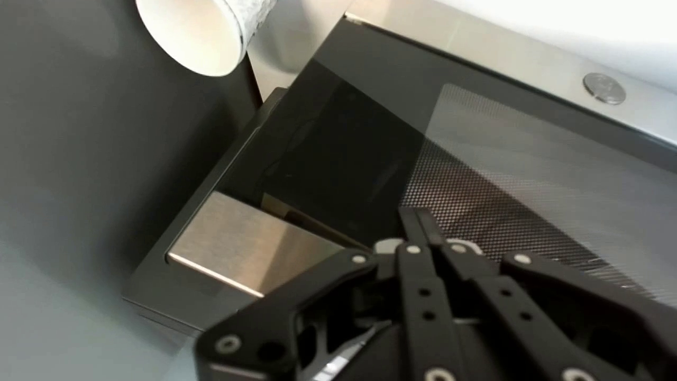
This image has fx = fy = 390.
What's the camera's distance to the surface at (646,63)? Tell me briefly.
The surface at (646,63) lies at roughly 12.1 inches from the camera.
What's the camera's distance to the surface at (17,83)? Tell me briefly.
The surface at (17,83) lies at roughly 10.4 inches from the camera.
What's the camera's distance to the surface at (552,268)? Tell me briefly.
The surface at (552,268) lies at roughly 4.5 inches from the camera.
What's the camera's distance to the surface at (287,44)? Tell me briefly.
The surface at (287,44) lies at roughly 16.8 inches from the camera.
What's the camera's distance to the surface at (25,248)? Tell me briefly.
The surface at (25,248) lies at roughly 11.9 inches from the camera.
What's the camera's distance to the surface at (240,111)? Tell me briefly.
The surface at (240,111) lies at roughly 19.7 inches from the camera.
Along the viewing direction, how far away is the surface at (72,168)? Tell me briefly.
The estimated depth of the surface at (72,168) from the camera is 12.5 inches.
